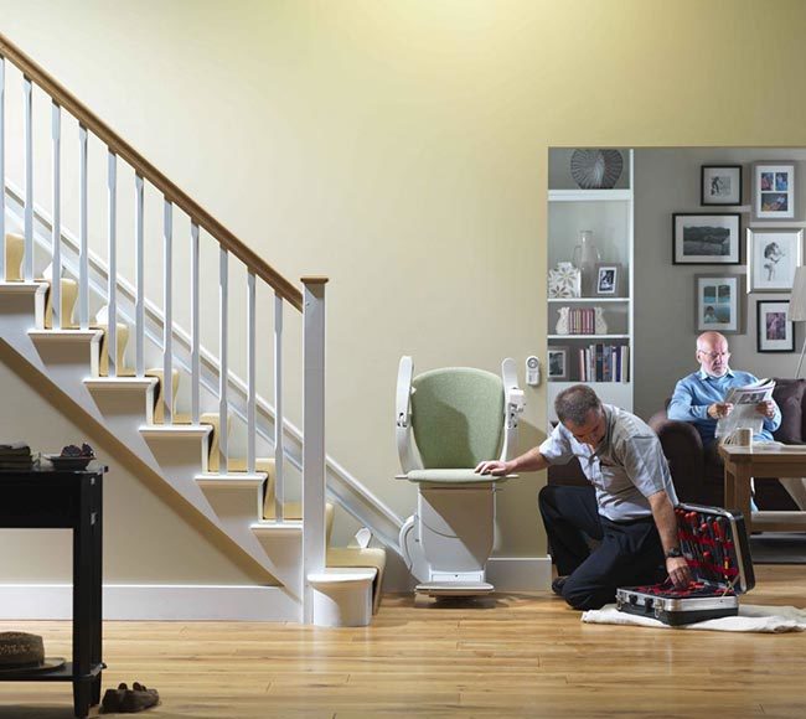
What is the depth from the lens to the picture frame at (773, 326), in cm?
939.1
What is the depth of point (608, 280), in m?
9.211
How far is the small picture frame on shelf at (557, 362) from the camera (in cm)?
922.7
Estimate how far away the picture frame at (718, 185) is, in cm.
939.1
